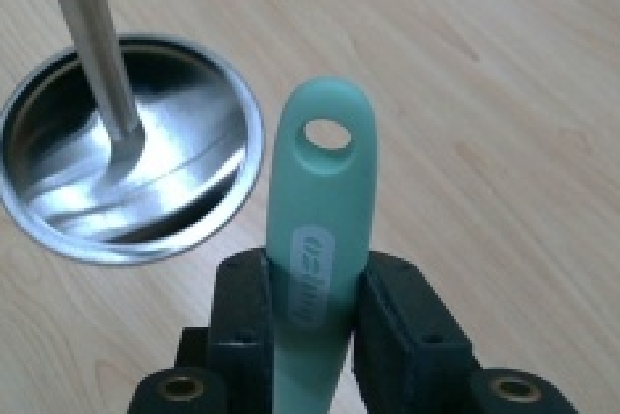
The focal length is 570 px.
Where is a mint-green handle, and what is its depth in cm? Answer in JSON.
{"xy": [323, 177], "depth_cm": 8.8}
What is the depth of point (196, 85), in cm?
32.2
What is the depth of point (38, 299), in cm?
28.0
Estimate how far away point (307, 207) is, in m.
0.092
